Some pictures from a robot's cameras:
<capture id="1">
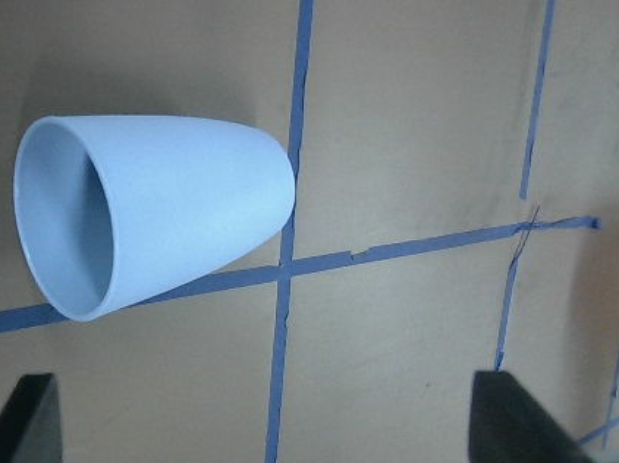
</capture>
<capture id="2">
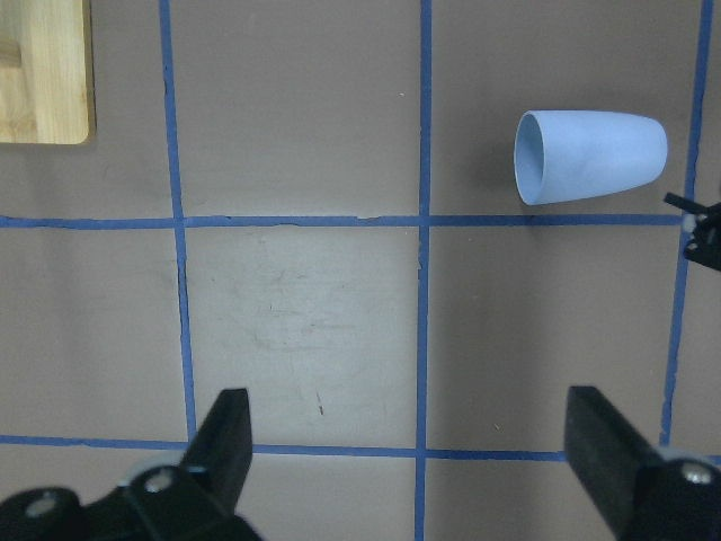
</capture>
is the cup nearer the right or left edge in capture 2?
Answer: right
